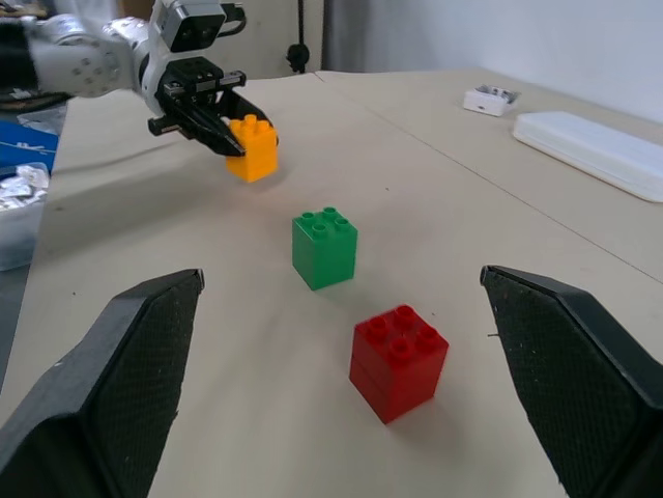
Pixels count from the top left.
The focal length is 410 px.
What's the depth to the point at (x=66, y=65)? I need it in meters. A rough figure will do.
0.32

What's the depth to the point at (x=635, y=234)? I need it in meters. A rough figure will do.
0.33

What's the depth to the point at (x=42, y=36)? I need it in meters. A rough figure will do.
0.31

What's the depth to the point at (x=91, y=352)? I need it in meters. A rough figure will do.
0.06

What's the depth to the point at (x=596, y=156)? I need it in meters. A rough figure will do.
0.43

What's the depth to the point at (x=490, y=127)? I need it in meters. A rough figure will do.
0.55

